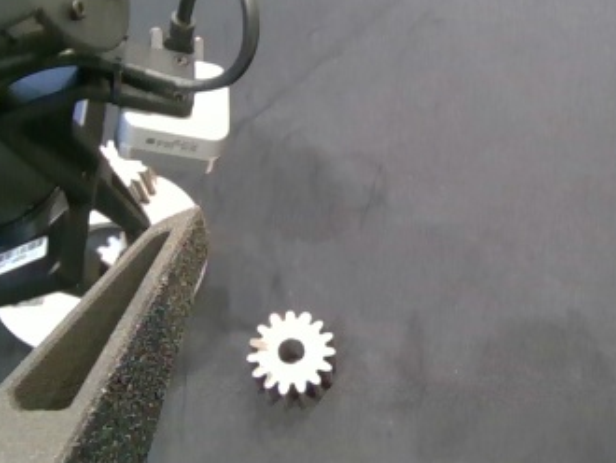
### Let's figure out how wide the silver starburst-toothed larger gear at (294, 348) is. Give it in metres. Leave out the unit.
0.048

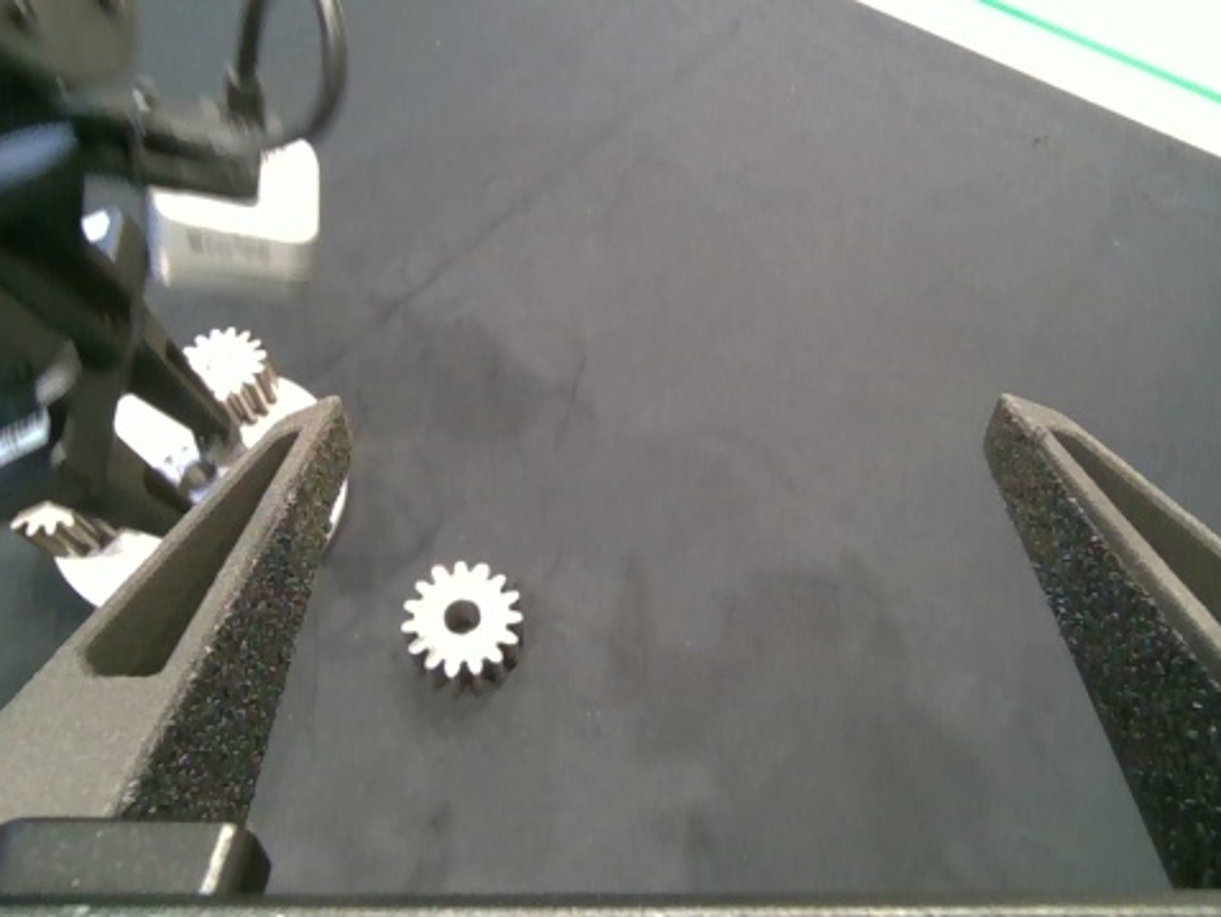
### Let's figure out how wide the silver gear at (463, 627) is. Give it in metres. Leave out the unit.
0.048

